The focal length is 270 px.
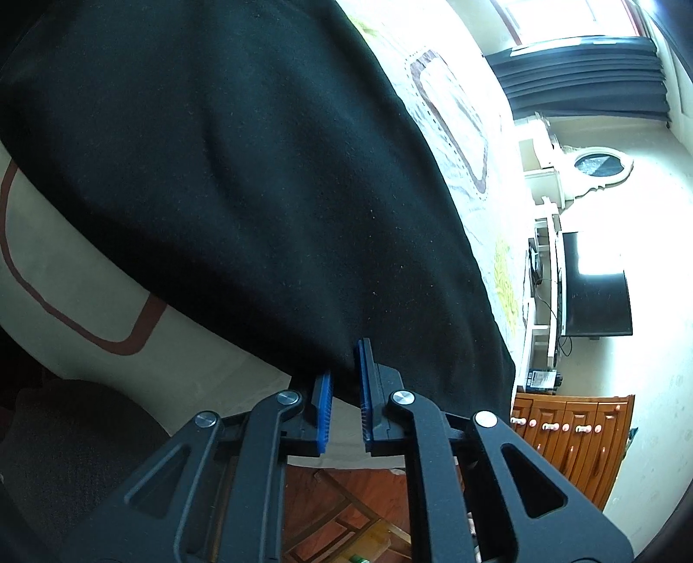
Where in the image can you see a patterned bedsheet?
(78, 251)

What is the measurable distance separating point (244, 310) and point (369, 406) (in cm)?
5.6

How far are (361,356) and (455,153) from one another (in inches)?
11.50

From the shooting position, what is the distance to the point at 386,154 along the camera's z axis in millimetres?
167

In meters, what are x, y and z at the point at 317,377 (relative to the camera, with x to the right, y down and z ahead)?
(-0.011, 0.037, 0.100)

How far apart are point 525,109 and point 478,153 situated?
109.04 inches

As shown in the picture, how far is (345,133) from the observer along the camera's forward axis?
0.451 feet

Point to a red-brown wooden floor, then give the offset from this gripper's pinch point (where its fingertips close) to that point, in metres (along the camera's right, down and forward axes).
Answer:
(383,492), offset (0.150, 0.807, 0.693)

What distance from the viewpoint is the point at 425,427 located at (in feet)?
0.210

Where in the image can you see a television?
(594, 285)

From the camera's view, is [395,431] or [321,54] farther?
[321,54]

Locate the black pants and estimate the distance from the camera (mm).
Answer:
(243, 173), 96 mm

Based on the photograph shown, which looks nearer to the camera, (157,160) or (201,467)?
(201,467)

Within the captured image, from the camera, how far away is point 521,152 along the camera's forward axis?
180.6 cm

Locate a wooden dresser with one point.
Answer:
(571,433)

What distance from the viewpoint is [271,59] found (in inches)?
4.06

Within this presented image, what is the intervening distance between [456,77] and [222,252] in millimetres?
550

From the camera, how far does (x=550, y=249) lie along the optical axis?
4.616 feet

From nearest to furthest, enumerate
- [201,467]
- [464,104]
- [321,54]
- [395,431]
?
1. [201,467]
2. [395,431]
3. [321,54]
4. [464,104]

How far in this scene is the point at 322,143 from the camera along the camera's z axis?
0.128m

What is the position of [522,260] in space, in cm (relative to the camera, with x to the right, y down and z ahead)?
(48.5, -6.3, 61.8)

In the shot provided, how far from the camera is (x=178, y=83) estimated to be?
2.86 inches
